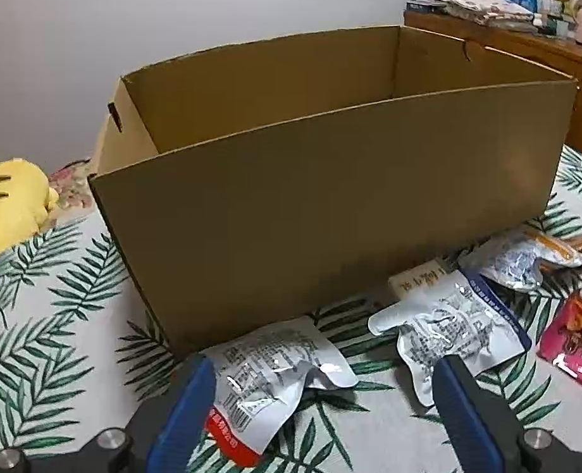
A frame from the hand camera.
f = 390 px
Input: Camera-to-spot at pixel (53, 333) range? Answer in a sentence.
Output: The z-distance from the camera to the spot at pixel (53, 333) is 24.3 centimetres.
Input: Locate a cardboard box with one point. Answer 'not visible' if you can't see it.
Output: (329, 181)
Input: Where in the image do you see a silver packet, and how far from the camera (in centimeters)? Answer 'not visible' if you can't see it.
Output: (266, 377), 17.9 centimetres
